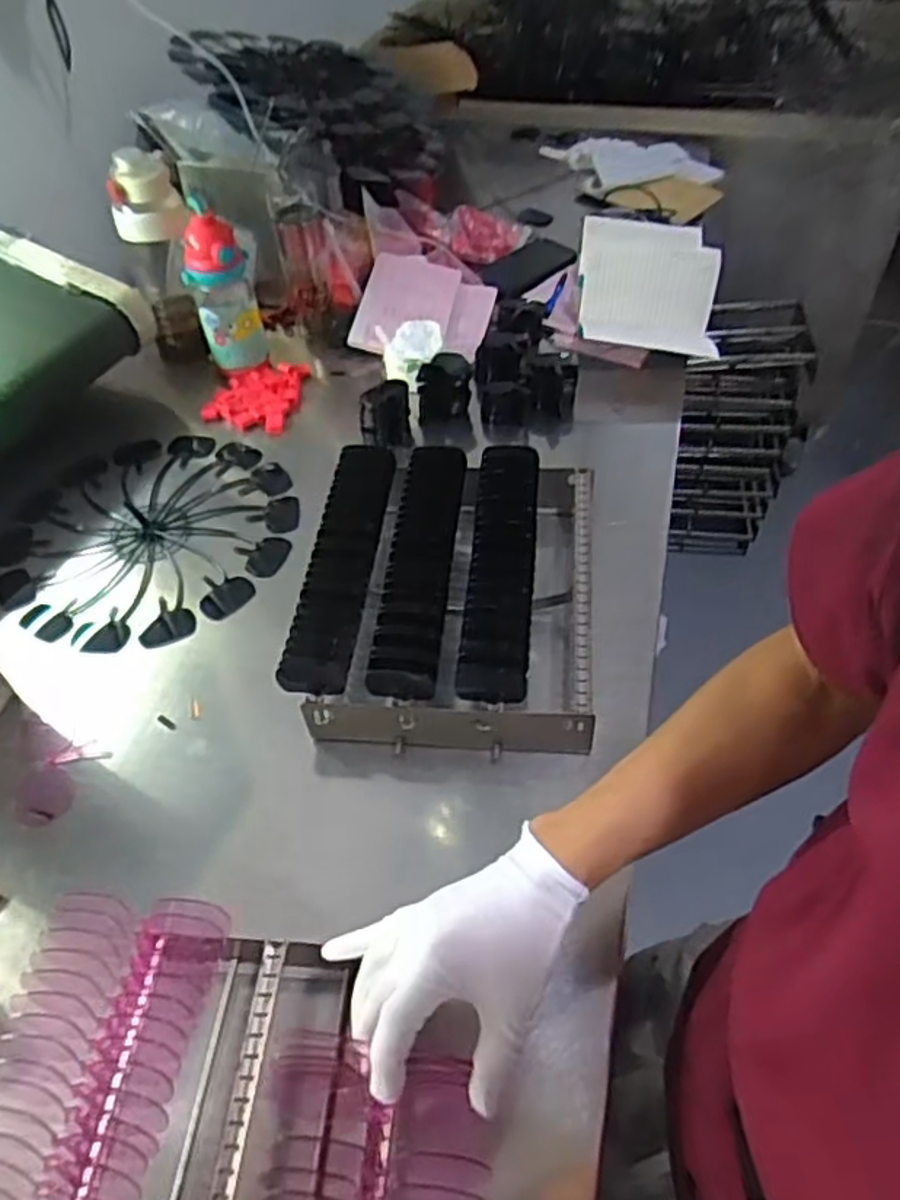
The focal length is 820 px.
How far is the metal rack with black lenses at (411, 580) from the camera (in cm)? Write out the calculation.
Endpoints: (278, 661), (593, 661)
Actual size ≈ 30.5 cm
Apparent size = 593 − 278 = 315 px
Distance = focal length × actual size ÷ apparent size = 820 × 30.5 ÷ 315 = 79.4 cm
